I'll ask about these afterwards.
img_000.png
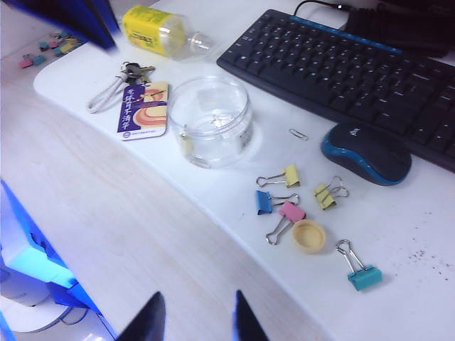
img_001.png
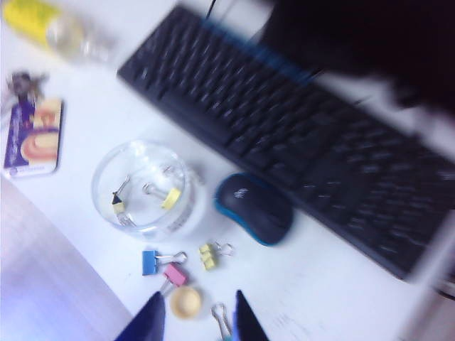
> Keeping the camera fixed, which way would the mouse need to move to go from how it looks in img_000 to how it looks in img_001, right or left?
left
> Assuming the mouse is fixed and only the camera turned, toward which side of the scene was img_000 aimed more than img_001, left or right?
left
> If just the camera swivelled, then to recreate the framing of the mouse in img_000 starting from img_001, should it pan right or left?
left
